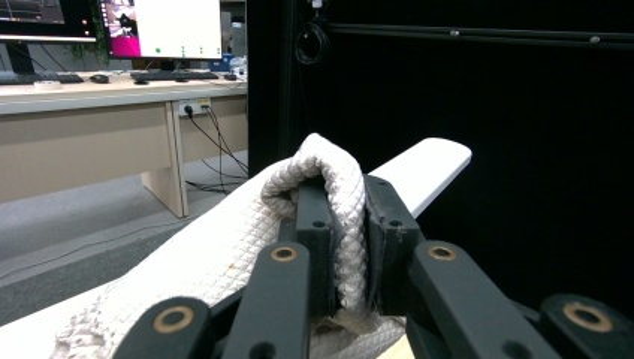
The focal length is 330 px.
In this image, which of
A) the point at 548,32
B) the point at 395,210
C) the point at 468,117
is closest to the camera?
the point at 395,210

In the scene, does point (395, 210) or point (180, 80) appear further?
point (180, 80)

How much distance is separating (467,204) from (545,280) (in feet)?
1.122

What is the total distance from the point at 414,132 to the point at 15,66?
1848mm

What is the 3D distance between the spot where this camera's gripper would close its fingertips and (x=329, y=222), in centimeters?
3.3

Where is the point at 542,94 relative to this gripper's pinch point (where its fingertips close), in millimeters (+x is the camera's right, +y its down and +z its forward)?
(667, -264, 852)

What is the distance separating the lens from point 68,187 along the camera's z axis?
4.643 feet

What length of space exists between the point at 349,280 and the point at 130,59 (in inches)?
80.70

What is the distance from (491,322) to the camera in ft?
0.169

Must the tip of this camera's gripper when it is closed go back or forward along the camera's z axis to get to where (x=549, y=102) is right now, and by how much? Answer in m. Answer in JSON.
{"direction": "forward", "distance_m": 0.845}

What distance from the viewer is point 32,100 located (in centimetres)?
120.6

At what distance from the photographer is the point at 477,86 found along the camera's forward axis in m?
1.077

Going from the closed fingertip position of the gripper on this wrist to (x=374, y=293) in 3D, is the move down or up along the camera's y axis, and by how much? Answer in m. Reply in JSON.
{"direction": "down", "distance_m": 0.022}

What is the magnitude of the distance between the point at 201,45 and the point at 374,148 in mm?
1233

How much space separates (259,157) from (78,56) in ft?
11.366

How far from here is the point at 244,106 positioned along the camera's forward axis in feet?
6.059

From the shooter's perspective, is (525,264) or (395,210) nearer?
(395,210)

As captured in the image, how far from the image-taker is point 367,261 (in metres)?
0.087

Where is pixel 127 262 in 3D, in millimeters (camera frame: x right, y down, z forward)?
(-871, 379, 1488)

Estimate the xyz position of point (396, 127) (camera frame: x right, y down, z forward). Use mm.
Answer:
(324, -212, 1309)

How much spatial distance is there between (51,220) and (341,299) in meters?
2.219

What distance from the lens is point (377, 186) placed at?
10.3 centimetres

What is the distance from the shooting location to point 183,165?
1756 mm

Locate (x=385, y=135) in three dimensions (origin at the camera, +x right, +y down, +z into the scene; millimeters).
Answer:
(285, -188, 1351)

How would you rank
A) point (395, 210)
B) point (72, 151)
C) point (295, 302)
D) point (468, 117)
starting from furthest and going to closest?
point (72, 151) > point (468, 117) > point (395, 210) > point (295, 302)

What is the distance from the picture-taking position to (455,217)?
4.013ft

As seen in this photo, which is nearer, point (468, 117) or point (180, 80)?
point (468, 117)
